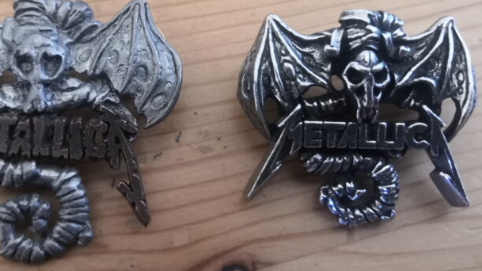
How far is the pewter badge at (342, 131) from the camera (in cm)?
9.5
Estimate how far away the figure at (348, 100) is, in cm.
9.5
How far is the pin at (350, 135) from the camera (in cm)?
9.5
